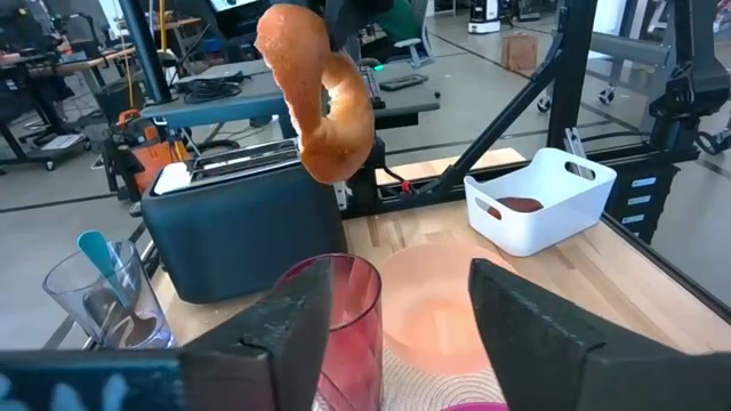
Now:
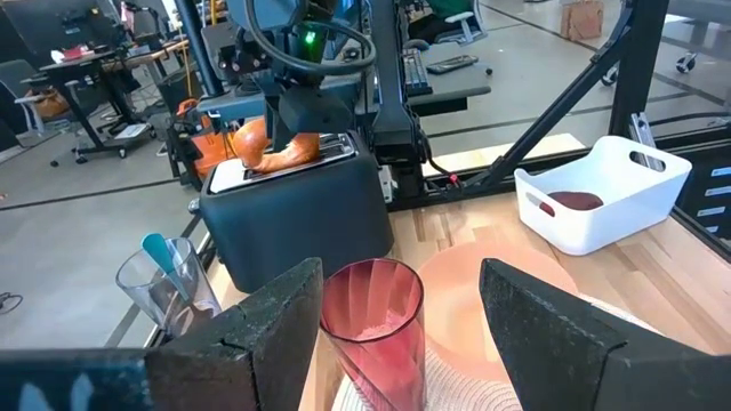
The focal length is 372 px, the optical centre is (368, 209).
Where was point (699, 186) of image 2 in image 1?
[622, 196]
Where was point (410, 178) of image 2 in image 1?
[365, 186]
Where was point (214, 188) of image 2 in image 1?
[158, 190]
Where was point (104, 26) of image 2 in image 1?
[33, 29]
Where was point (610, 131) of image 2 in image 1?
[547, 144]
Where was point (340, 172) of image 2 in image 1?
[295, 176]
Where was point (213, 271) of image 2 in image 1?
[157, 278]
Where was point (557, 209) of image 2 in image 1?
[504, 212]
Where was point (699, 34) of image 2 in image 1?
[616, 70]
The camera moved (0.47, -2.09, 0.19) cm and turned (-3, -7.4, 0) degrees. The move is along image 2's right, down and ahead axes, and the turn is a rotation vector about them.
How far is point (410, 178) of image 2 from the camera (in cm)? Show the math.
Match in image 1: (365, 186)
Lens distortion: small
Corrected for the turn = (365, 186) rotated by (3, 7.4, 0) degrees = (413, 166)
Disparity in y = 166 − 178 = -12 px
Pixels from centre = 166 − 209 = -43 px
Depth = (focal length × move down − pixels from centre × move ahead) ÷ disparity = (372 × (-2.09) − (-43) × 0.19) ÷ (-12) = (-777.48 − (-8.17)) ÷ (-12) = -769.31 ÷ (-12) = 64.1 cm
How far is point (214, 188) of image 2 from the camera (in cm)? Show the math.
Match in image 1: (158, 190)
Lens distortion: small
Corrected for the turn = (158, 190) rotated by (3, 7.4, 0) degrees = (217, 172)
Disparity in y = 172 − 188 = -16 px
Pixels from centre = 172 − 209 = -37 px
Depth = (focal length × move down − pixels from centre × move ahead) ÷ disparity = (372 × (-2.09) − (-37) × 0.19) ÷ (-16) = (-777.48 − (-7.03)) ÷ (-16) = -770.45 ÷ (-16) = 48.2 cm
